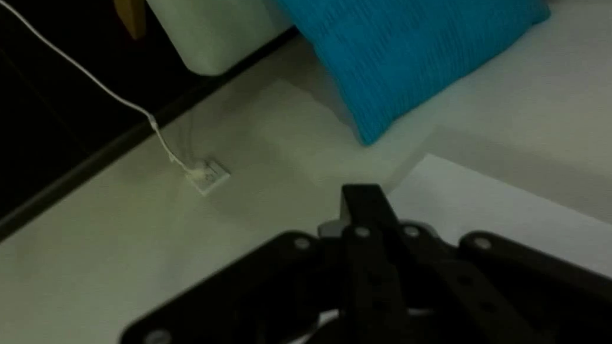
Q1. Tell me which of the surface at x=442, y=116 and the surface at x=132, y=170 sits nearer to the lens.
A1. the surface at x=442, y=116

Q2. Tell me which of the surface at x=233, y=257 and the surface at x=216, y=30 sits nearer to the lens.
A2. the surface at x=233, y=257

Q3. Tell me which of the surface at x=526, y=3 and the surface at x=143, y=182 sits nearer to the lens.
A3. the surface at x=526, y=3

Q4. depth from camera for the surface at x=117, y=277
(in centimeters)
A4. roughly 82.3 cm

